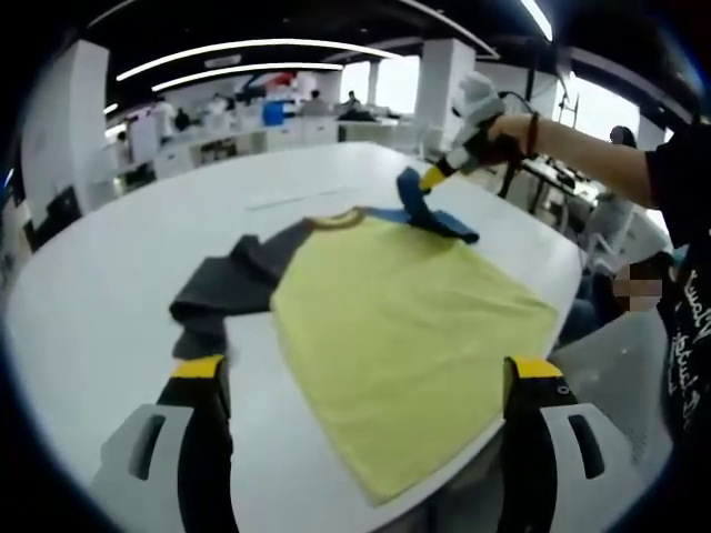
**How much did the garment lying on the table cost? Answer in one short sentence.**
I can't tell its price from the photo.

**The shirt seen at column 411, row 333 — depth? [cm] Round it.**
About 27 centimetres from the camera.

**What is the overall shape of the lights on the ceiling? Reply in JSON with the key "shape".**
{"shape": "long and thin"}

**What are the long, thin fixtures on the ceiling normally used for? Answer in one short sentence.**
They are normally used to light the room.

